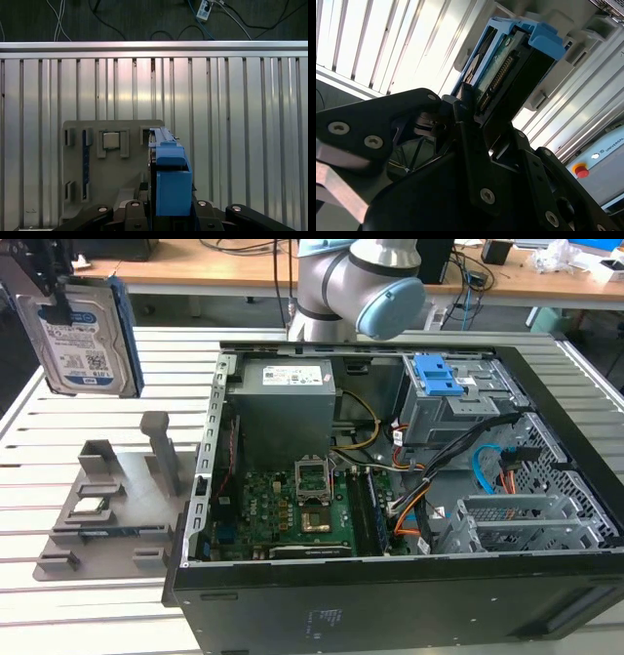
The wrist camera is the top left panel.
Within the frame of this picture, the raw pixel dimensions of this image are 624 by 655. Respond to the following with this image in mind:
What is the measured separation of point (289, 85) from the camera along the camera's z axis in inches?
16.53

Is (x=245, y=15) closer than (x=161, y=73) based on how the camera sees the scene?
No

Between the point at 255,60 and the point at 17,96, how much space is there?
0.522 metres

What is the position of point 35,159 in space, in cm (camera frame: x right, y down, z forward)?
(-24.7, 8.8, 39.8)

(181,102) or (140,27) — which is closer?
(181,102)

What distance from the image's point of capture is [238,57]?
0.416 metres

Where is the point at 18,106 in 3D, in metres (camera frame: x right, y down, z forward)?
(-0.285, -0.025, 0.401)

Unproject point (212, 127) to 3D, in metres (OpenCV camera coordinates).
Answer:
(0.128, 0.021, 0.410)

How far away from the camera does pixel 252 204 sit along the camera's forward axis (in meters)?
0.407

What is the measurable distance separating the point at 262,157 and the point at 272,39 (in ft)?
4.020

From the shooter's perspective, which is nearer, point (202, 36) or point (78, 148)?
point (78, 148)

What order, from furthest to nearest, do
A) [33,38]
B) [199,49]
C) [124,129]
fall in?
[33,38] → [199,49] → [124,129]

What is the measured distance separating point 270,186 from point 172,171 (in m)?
0.401

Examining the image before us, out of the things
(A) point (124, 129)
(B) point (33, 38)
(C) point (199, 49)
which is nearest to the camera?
(A) point (124, 129)

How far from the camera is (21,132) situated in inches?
15.83

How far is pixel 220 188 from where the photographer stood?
406 millimetres

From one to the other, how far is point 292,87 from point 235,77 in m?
0.129

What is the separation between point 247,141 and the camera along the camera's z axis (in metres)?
0.414

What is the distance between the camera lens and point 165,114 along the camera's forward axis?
40.8 centimetres

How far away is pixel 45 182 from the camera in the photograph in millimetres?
397

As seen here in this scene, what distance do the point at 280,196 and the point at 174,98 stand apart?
0.314m

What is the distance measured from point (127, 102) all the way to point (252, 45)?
30.0cm

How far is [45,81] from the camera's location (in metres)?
0.404
